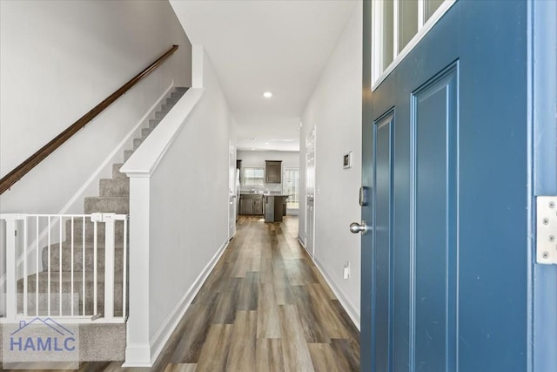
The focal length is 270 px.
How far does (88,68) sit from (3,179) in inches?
58.3

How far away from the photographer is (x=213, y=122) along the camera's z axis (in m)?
3.64

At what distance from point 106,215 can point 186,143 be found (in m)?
1.00

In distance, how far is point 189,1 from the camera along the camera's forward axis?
2271 millimetres

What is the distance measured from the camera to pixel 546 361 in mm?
376

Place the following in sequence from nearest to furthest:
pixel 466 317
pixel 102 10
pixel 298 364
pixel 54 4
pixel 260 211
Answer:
pixel 466 317, pixel 298 364, pixel 54 4, pixel 102 10, pixel 260 211

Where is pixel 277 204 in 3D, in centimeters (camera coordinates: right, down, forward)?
(-4, 58, 858)

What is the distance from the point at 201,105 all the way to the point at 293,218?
7.41 meters

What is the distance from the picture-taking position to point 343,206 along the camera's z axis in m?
2.52

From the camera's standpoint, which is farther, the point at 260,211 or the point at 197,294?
the point at 260,211

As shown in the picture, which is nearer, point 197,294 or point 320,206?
point 197,294

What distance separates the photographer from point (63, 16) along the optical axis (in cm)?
231

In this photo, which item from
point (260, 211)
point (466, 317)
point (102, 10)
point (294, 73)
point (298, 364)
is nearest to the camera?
point (466, 317)

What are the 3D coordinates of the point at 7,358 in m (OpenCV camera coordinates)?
(-1.62, 1.03, 1.60)

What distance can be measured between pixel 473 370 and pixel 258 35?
3003 mm

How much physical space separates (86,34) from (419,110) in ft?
10.5

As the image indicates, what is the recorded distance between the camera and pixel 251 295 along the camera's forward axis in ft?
8.74

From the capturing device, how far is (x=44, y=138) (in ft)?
7.01

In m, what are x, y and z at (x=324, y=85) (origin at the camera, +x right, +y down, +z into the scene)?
(0.60, -1.31, 3.51)

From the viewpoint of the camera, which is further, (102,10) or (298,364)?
(102,10)

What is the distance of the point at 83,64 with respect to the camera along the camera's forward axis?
2.57 metres

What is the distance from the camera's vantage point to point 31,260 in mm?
2057

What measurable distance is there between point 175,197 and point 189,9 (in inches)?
65.5
